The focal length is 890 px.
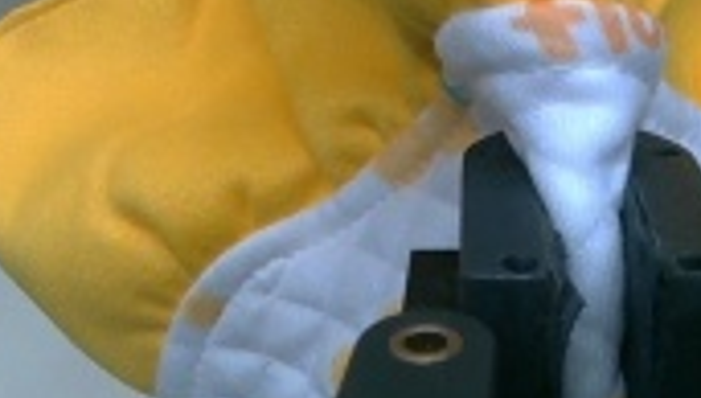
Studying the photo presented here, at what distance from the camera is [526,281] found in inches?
2.98

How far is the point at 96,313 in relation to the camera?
6.10 inches

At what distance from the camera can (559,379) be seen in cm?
8.1

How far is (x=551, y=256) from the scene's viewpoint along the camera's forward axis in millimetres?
80

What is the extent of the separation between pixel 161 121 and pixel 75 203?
0.78 inches

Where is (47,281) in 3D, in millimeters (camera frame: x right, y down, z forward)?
(-48, 13, 151)

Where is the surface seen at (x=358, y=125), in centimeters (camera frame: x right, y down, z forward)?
(0.2, -1.0, 12.6)

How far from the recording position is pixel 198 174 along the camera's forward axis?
0.143 meters

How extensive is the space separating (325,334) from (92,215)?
46 mm

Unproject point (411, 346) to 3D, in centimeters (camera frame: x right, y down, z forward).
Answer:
(0.5, 1.2, 7.4)

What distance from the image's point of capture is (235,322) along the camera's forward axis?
0.129 metres

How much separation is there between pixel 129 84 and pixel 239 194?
0.113 ft

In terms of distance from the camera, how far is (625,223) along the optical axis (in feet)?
0.286

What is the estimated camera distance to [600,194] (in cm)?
8.6

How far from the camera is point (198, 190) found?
14.2cm
